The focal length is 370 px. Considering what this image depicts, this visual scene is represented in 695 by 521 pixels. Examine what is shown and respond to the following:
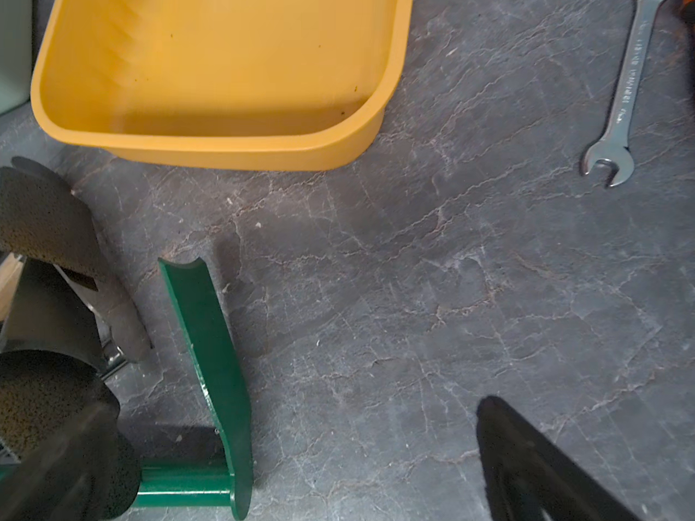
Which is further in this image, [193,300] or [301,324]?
[301,324]

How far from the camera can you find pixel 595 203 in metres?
0.234

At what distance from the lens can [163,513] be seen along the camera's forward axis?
0.234 metres

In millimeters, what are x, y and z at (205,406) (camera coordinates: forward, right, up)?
(241, -96, -90)

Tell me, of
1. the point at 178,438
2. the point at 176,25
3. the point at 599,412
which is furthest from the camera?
the point at 176,25

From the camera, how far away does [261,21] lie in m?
0.279

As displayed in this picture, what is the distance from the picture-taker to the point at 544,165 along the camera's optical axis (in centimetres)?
24.0

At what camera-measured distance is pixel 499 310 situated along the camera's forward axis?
0.230 meters

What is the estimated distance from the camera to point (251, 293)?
24.9 cm

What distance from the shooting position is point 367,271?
242 mm

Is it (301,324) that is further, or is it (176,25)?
(176,25)

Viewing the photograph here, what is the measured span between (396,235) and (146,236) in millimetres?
188

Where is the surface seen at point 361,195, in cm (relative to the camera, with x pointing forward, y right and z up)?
(25.0, 0.7, 4.2)

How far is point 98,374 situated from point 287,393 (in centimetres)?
13.0

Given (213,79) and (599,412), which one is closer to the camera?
(599,412)

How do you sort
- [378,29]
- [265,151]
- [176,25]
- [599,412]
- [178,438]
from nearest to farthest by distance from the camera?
[265,151]
[599,412]
[178,438]
[378,29]
[176,25]

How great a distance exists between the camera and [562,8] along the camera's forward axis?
0.833 ft

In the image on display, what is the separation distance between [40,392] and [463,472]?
236mm

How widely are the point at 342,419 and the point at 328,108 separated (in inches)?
7.63

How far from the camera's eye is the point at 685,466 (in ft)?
0.693

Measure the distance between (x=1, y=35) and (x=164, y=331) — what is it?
0.953ft

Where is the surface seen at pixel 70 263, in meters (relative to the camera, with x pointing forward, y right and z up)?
(0.218, -0.183, -0.002)

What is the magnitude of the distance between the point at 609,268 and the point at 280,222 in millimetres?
194
